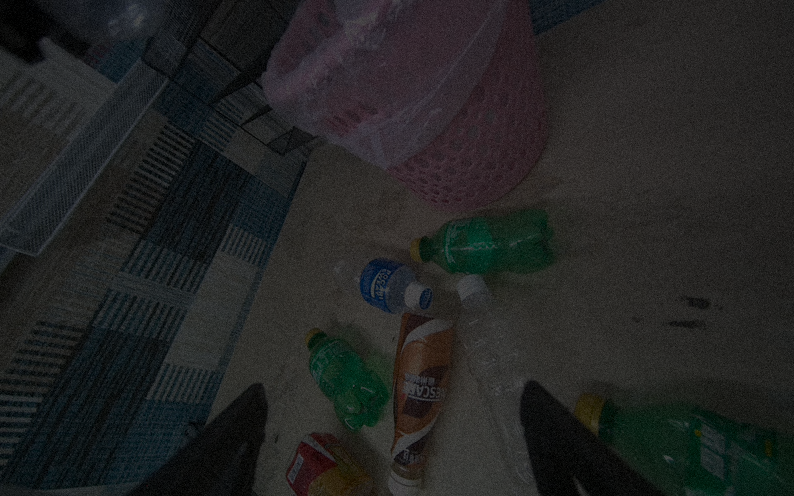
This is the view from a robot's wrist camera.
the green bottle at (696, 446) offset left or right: Right by 17.0cm.
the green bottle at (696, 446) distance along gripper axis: 2.8cm.
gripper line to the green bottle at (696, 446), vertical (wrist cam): Down by 7.6cm.
